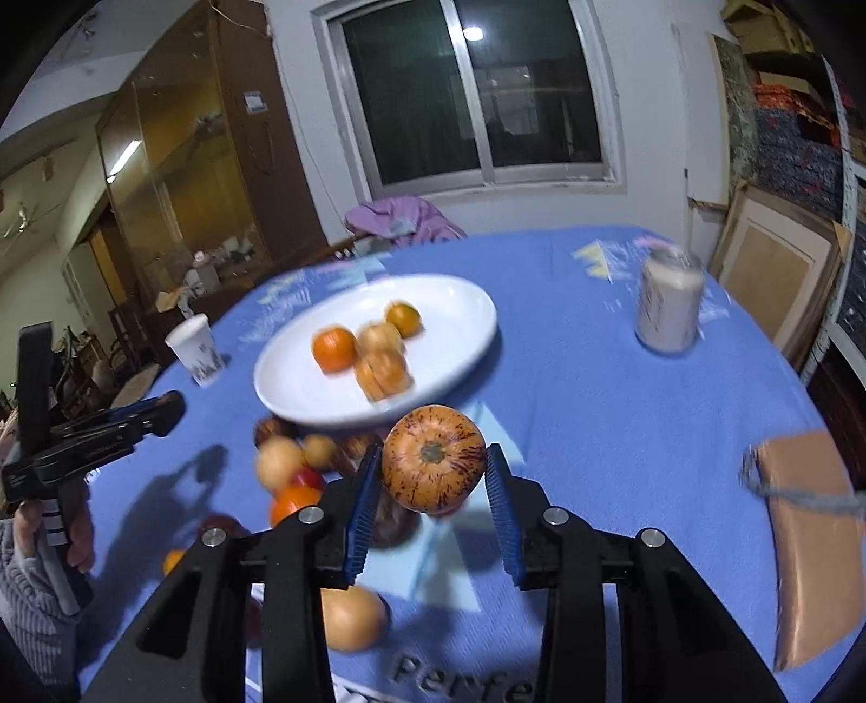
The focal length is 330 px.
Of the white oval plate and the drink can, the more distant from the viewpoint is the white oval plate.
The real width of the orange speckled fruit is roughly 36 millimetres.
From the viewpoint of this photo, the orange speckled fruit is 107 millimetres away.
